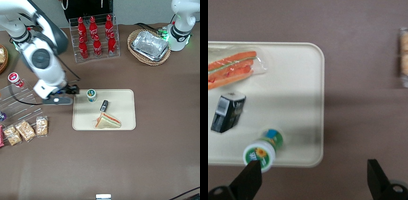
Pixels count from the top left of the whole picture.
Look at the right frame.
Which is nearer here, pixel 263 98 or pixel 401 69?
pixel 401 69

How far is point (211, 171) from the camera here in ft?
1.48

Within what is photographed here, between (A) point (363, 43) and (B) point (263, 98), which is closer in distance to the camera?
(A) point (363, 43)

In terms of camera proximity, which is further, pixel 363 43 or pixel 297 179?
pixel 297 179

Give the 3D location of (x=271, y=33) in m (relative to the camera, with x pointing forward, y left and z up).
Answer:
(0.372, 0.072, 0.134)

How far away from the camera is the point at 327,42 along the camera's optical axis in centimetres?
36.3

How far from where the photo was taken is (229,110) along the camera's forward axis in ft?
1.17

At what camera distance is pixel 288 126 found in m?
0.41

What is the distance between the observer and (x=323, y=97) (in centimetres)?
38.5

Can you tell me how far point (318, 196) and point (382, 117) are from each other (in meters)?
0.24

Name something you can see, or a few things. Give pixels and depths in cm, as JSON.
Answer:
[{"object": "tray", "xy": [292, 79], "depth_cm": 38.4}]

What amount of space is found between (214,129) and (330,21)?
31.1 centimetres

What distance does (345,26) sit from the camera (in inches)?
13.87

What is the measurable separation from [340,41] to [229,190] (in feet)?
1.06

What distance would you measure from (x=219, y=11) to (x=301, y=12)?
0.16 meters

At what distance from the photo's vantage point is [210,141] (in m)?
0.43

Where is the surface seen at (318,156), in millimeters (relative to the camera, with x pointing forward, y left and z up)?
(409, -25, -129)

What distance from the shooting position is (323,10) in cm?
35.2
